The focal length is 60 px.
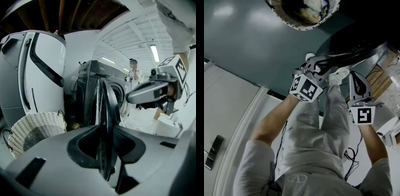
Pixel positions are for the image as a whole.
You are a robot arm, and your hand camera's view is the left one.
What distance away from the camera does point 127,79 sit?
64.1 centimetres

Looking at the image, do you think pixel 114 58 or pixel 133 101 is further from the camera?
pixel 114 58

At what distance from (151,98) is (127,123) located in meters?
1.71

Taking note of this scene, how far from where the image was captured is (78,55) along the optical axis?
1.45 meters

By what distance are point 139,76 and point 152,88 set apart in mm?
1517

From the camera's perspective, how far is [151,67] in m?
2.75

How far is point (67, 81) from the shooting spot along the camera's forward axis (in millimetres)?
1544

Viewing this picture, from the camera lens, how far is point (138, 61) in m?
2.85

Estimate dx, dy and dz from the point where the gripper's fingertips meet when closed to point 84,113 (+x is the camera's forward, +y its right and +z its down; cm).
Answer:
(43.4, -15.5, 9.2)

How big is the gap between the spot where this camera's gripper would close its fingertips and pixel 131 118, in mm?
2036

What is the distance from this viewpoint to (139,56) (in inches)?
88.66

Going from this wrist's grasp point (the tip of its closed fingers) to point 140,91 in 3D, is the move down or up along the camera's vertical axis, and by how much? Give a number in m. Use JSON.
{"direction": "up", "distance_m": 0.067}

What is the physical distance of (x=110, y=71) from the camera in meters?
0.50

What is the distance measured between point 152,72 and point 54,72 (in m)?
0.59

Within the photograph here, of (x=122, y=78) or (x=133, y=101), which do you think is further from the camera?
(x=122, y=78)

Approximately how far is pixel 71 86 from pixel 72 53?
0.95m

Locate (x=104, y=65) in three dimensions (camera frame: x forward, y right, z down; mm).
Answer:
(456, 54, -284)

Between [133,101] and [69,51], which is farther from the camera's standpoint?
[69,51]

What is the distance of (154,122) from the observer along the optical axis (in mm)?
1647

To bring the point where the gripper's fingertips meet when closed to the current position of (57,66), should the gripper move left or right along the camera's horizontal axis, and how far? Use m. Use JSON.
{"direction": "left", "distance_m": 0.361}

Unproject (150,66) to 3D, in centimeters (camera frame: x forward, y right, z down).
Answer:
(267.2, 349.1, -213.7)

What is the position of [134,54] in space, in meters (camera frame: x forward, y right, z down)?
(2.323, 1.911, -2.393)

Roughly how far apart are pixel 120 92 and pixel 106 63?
4.21 meters

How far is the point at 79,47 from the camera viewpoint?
1.35 meters

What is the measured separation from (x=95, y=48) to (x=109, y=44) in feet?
2.97

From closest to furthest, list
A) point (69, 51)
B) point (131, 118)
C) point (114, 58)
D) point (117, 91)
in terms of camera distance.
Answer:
point (117, 91) < point (69, 51) < point (131, 118) < point (114, 58)

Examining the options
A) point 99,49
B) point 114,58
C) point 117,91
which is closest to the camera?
point 117,91
